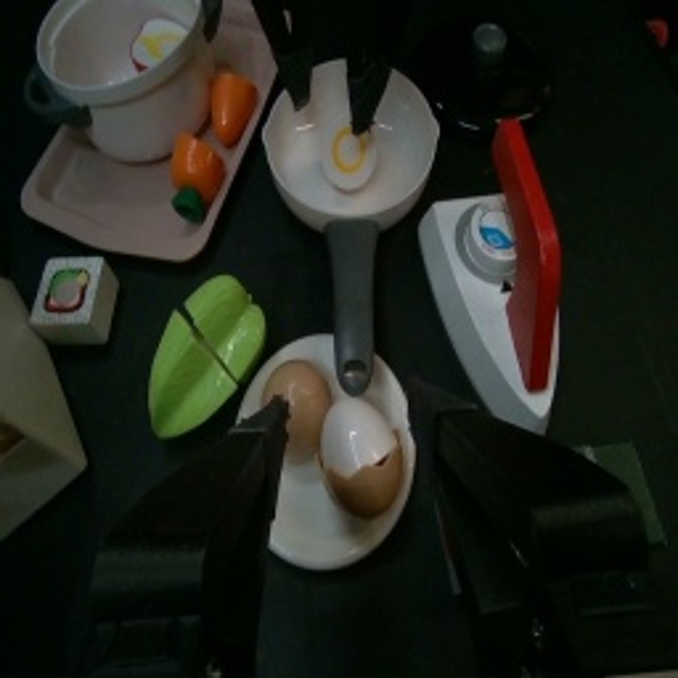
Going from the top of the image toward the bottom, which do you get to later: the red toy iron or the green leaf?
The green leaf
If you removed whichever of the red toy iron or the green leaf is further right in the image, which would remain?
The green leaf
Is a rightward sweep from the image centre the one that risks meeting the pot seen at column 107, row 54?
No
To set a sponge in the opposite half of the image from the red toy iron, should the robot put it in the right or left half?
Left
